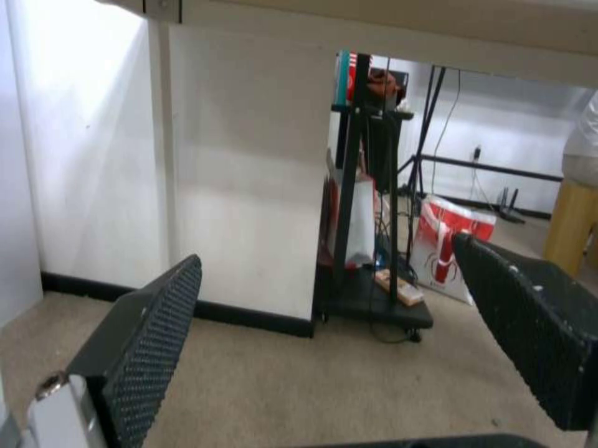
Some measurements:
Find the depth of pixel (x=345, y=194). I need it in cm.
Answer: Roughly 99.3 cm.
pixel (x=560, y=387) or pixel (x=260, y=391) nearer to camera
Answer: That would be pixel (x=560, y=387).
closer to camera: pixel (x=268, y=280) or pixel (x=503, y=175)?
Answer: Pixel (x=268, y=280) is closer.
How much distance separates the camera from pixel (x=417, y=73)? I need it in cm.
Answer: Approximately 258.9 cm.
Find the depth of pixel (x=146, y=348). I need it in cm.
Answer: It's 7.5 cm away.
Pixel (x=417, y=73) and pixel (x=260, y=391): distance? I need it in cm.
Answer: Somewhere around 249.2 cm.
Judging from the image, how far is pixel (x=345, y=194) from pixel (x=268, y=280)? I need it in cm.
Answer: That's roughly 32.2 cm.
